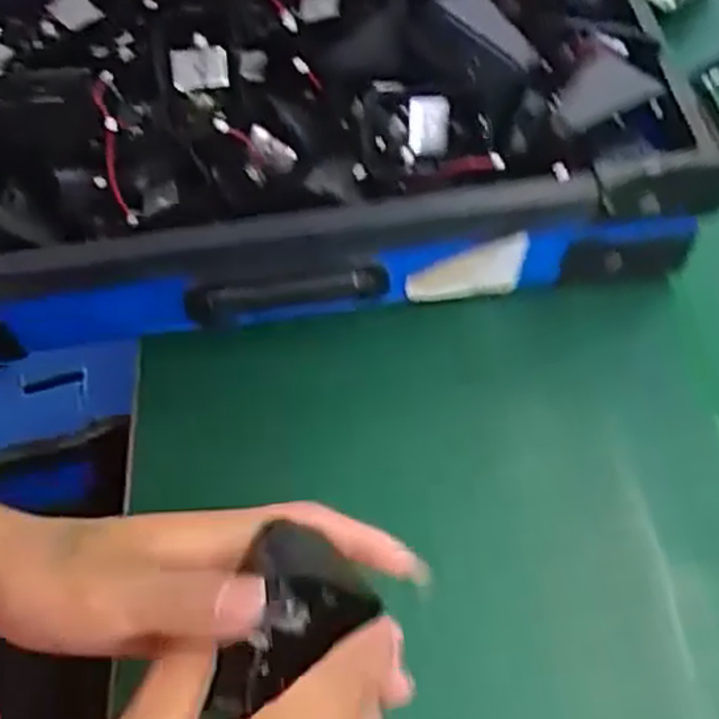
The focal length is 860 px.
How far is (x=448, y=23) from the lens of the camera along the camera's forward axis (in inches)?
17.61

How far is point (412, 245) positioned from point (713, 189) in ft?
0.489

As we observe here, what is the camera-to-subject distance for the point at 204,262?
41.8 cm

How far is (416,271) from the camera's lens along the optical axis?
45.0 cm

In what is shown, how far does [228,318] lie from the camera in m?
0.455

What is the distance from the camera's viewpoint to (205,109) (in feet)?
1.518

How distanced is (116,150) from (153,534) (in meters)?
0.217

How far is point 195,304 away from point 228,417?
0.207ft

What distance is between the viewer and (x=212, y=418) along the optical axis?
461 millimetres

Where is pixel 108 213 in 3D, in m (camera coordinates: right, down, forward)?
(-0.132, -0.077, 0.446)

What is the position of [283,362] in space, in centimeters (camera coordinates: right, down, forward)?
(-4.0, 0.1, 45.5)

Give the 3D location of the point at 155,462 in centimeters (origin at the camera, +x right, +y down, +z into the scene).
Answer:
(-10.9, 5.4, 46.4)

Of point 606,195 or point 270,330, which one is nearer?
point 606,195

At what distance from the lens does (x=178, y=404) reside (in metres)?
0.460

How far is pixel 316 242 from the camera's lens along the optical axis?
1.352 ft

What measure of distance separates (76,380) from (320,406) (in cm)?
25.0

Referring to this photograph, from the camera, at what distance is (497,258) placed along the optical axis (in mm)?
448

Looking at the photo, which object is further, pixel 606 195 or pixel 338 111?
pixel 338 111

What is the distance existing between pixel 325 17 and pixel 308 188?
9.9 cm

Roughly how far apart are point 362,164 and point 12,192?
0.179 m
